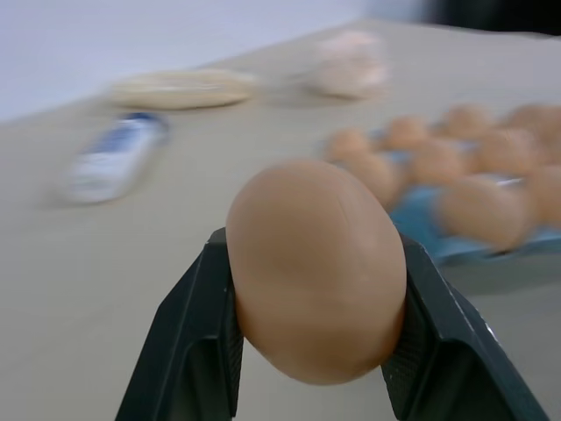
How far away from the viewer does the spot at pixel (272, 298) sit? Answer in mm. 63 millimeters
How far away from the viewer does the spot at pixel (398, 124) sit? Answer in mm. 268 millimeters
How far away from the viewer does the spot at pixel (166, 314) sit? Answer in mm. 62 millimeters
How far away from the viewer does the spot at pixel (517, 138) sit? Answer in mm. 228 millimeters
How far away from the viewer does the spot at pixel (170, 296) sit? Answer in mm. 65 millimeters
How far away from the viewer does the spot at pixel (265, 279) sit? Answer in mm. 63 millimeters
